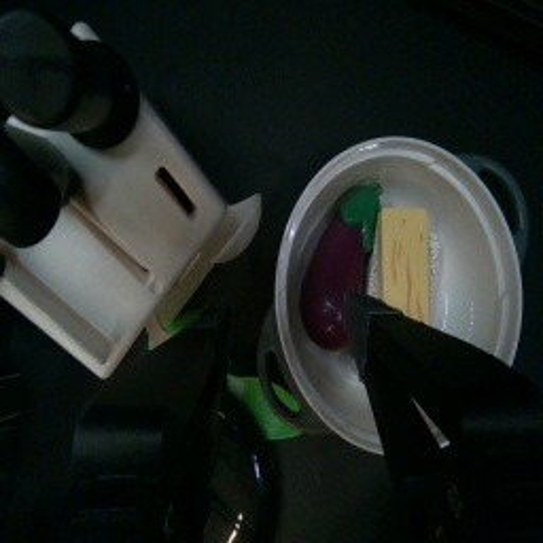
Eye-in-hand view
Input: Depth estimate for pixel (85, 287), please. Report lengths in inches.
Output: 4.6 inches.
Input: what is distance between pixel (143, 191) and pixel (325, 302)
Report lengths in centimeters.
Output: About 9.4 centimeters, straight-line.
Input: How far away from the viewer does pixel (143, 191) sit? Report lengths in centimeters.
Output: About 11.3 centimeters.
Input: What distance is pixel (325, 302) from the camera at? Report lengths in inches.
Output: Estimated at 6.5 inches.
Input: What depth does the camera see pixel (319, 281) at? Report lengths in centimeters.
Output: The depth is 16.8 centimeters.
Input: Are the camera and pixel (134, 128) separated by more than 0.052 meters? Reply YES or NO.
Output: YES
